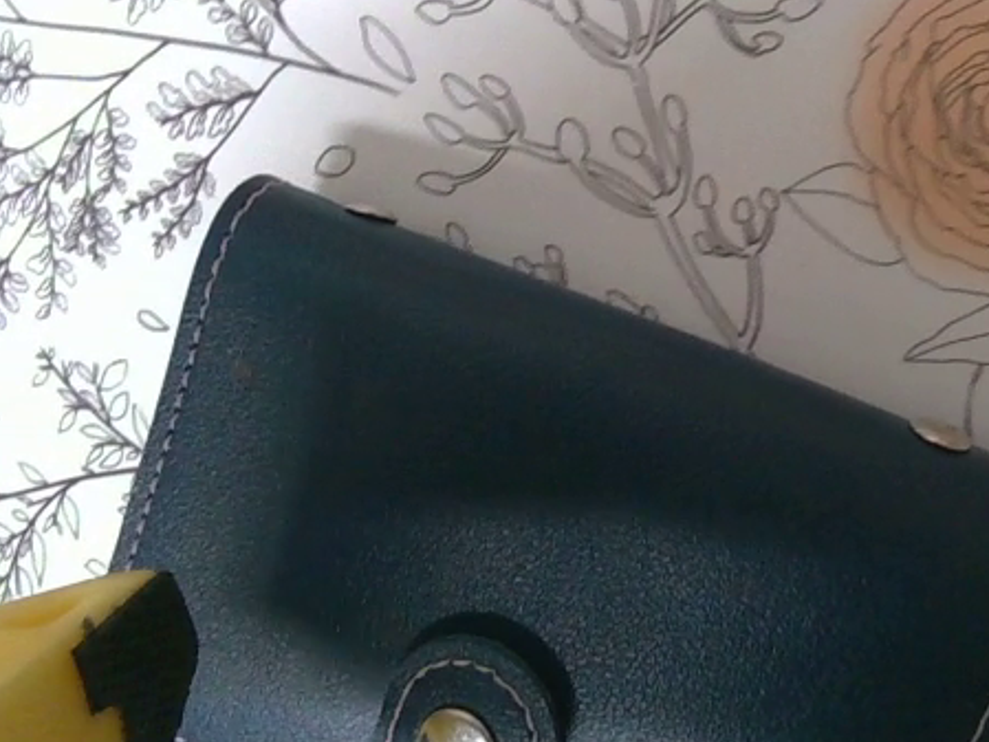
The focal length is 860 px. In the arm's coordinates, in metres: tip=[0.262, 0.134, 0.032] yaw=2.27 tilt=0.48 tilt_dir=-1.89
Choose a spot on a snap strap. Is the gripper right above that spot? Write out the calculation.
Snap strap: at (461, 736)
Going straight down, the gripper lands at: (614, 606)
Error right in the image ≈ -0.017 m
Error up in the image ≈ -0.013 m
Image right, in the arm's axes = (cos(yaw), sin(yaw)) = (cos(2.27), sin(2.27)) = (-0.644, 0.765)
Image up, in the arm's axes = (-sin(yaw), cos(yaw)) = (-0.765, -0.644)
Move = error right × image right + error up × image up = -0.017 × (-0.644, 0.765) + (-0.013) × (-0.765, -0.644) = (0.021, -0.005) m
Goal = tip + move = (0.262, 0.134) + (0.021, -0.005) = (0.283, 0.129) m
Length of the move = √(0.021² + (-0.005)²) = 0.022 m
Lined up (within 0.02 m)? 0.022 ≥ 0.02, so no
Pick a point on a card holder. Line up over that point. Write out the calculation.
Card holder: at (598, 500)
Going straight down, the gripper lands at: (614, 606)
Error right in the image ≈ -0.002 m
Error up in the image ≈ 0.012 m
Image right, in the arm's axes = (cos(yaw), sin(yaw)) = (cos(2.27), sin(2.27)) = (-0.644, 0.765)
Image up, in the arm's axes = (-sin(yaw), cos(yaw)) = (-0.765, -0.644)
Move = error right × image right + error up × image up = -0.002 × (-0.644, 0.765) + 0.012 × (-0.765, -0.644) = (-0.008, -0.009) m
Goal = tip + move = (0.262, 0.134) + (-0.008, -0.009) = (0.254, 0.125) m
Length of the move = √((-0.008)² + (-0.009)²) = 0.012 m
Lined up to begin with (within 0.02 m)? 0.012 < 0.02, so yes
